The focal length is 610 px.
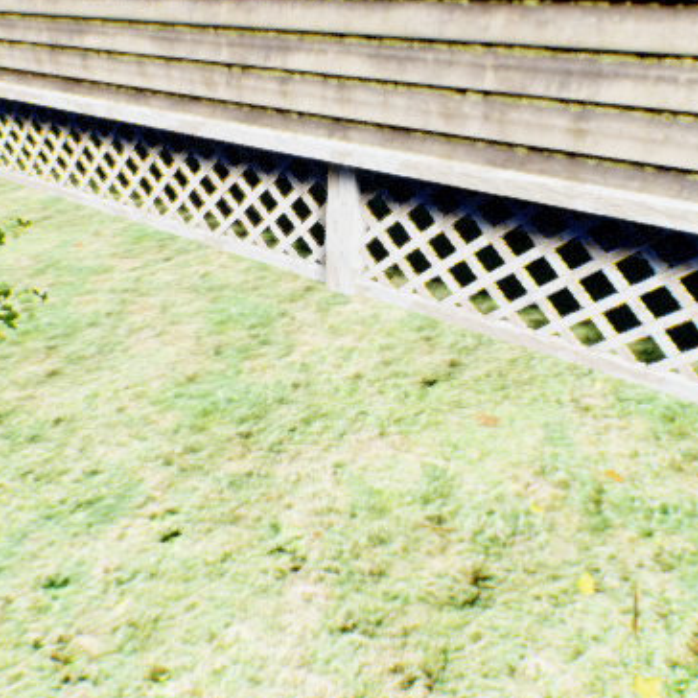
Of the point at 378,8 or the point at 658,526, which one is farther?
the point at 378,8

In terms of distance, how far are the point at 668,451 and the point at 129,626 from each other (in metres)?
2.51

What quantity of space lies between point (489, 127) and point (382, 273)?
1294 mm

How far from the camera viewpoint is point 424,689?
220 centimetres

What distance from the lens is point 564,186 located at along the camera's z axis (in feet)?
10.1

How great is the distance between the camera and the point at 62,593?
7.85ft

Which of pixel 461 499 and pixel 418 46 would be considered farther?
pixel 418 46

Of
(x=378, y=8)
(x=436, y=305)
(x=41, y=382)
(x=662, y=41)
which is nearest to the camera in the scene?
(x=662, y=41)

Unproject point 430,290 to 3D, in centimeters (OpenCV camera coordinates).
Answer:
(56, -44, 439)

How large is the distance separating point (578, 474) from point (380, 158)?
1.94 metres

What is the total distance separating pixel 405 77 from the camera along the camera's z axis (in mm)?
3289

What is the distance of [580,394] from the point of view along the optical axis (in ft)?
11.5

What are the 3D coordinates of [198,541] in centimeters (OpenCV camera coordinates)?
(-63, 77, 261)

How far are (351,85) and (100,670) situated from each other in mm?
3071

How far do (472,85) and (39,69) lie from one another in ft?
13.1

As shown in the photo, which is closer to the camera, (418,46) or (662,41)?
(662,41)

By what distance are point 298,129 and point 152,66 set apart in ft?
4.51

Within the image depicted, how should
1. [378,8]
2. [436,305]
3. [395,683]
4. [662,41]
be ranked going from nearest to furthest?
[395,683], [662,41], [378,8], [436,305]

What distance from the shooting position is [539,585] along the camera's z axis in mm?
2536

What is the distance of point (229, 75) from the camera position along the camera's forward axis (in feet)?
12.8

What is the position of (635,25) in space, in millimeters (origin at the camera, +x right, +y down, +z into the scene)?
(1255, -1433, 2645)

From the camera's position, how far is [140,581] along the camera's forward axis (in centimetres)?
245

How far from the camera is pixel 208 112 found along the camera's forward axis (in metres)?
4.16
